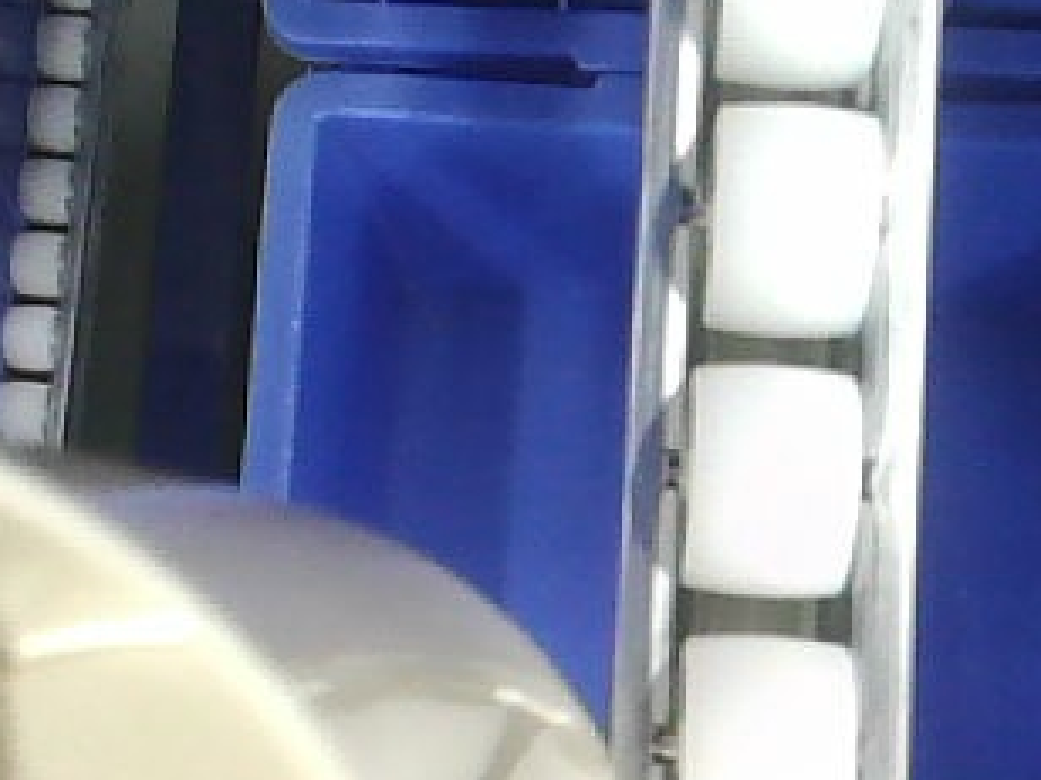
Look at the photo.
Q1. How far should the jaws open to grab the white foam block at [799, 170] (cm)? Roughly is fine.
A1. 2 centimetres

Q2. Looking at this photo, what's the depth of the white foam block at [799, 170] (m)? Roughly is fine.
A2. 0.22 metres

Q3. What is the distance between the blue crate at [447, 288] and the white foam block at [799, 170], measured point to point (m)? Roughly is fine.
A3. 0.51 metres

